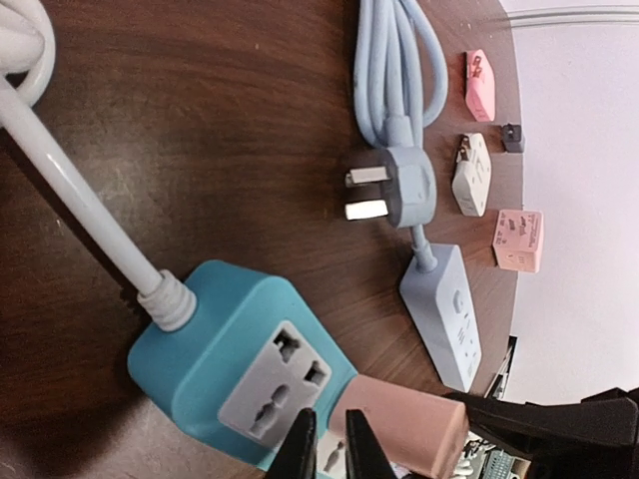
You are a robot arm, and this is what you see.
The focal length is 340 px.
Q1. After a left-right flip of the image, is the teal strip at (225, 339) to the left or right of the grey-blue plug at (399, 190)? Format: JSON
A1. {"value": "right"}

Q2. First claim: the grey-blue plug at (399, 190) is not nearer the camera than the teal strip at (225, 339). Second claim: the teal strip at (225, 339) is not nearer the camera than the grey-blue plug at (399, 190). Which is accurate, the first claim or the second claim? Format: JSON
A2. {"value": "the first claim"}

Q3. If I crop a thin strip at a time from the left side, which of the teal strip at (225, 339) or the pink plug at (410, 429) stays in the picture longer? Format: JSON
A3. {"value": "the pink plug"}

